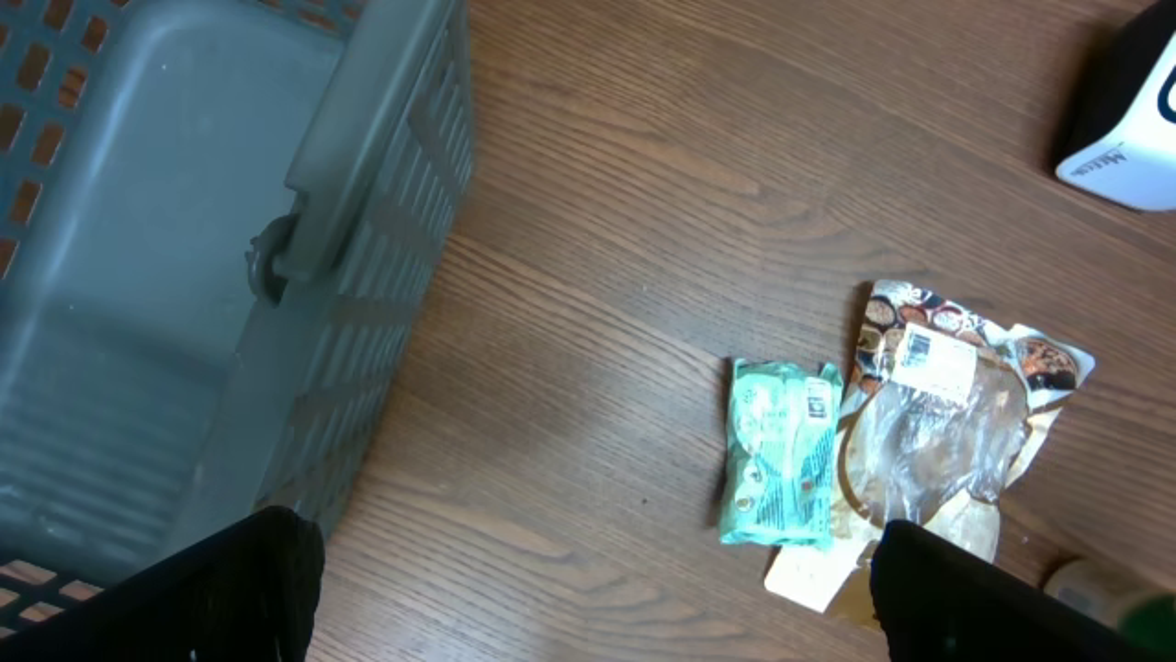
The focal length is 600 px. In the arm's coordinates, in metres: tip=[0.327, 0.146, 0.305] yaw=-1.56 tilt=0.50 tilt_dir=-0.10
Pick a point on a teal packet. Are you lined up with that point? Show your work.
Teal packet: pixel (781, 414)
Spot straight below the gripper: (561, 400)
Offset right in the image ≈ 0.143 m
Offset up in the image ≈ -0.007 m
Image right, in the arm's axes = (cos(yaw), sin(yaw)) = (cos(-1.56), sin(-1.56)) = (0.011, -1.000)
Image up, in the arm's axes = (-sin(yaw), cos(yaw)) = (1.000, 0.011)
Move = offset right · image right + offset up · image up = 0.143 · (0.011, -1.000) + (-0.007) · (1.000, 0.011) = (-0.005, -0.143) m
Goal = tip + move = (0.327, 0.146) + (-0.005, -0.143) = (0.322, 0.003) m
Distance to move = √((-0.005)² + (-0.143)²) = 0.143 m
Lined up (within 0.02 m)? 0.143 ≥ 0.02, so no
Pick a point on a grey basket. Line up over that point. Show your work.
Grey basket: pixel (223, 116)
Spot straight below the gripper: (561, 400)
Offset right in the image ≈ -0.220 m
Offset up in the image ≈ 0.182 m
Image right, in the arm's axes = (cos(yaw), sin(yaw)) = (cos(-1.56), sin(-1.56)) = (0.011, -1.000)
Image up, in the arm's axes = (-sin(yaw), cos(yaw)) = (1.000, 0.011)
Move = offset right · image right + offset up · image up = -0.220 · (0.011, -1.000) + 0.182 · (1.000, 0.011) = (0.180, 0.222) m
Goal = tip + move = (0.327, 0.146) + (0.180, 0.222) = (0.507, 0.368) m
Distance to move = √(0.180² + 0.222²) = 0.286 m
Lined up to begin with (within 0.02 m)? 0.286 ≥ 0.02, so no
